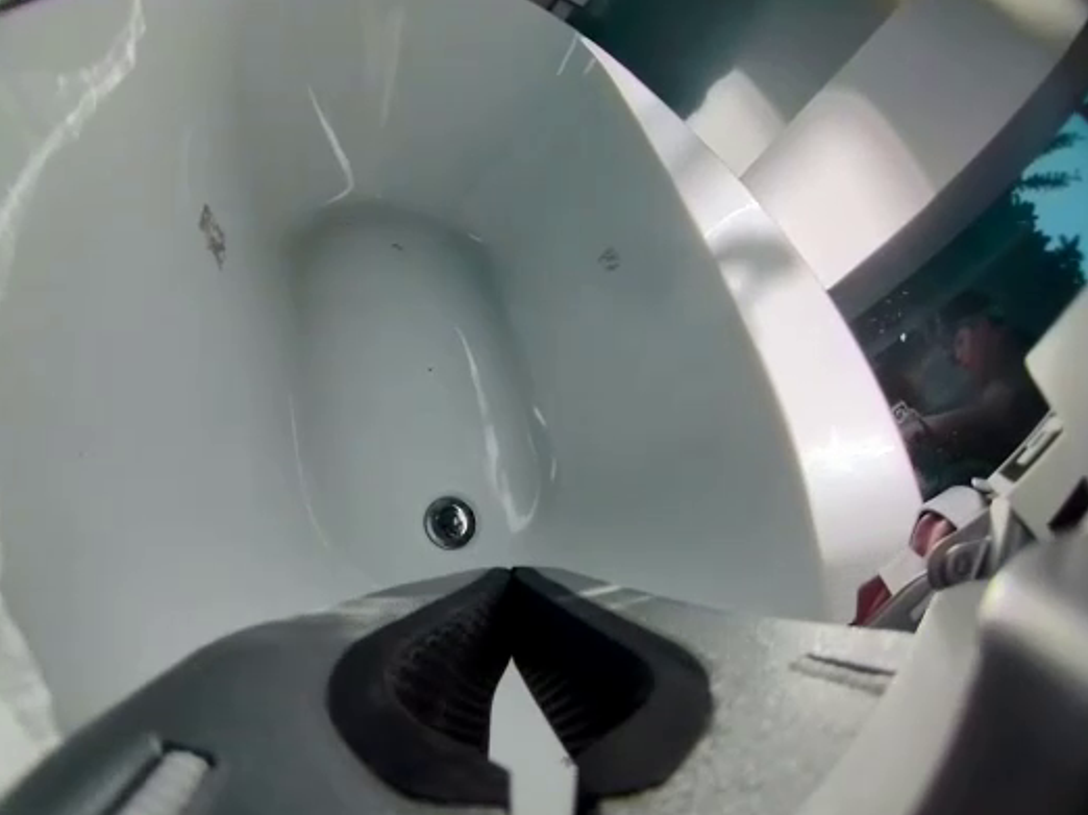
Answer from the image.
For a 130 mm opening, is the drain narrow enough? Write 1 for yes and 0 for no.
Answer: 1
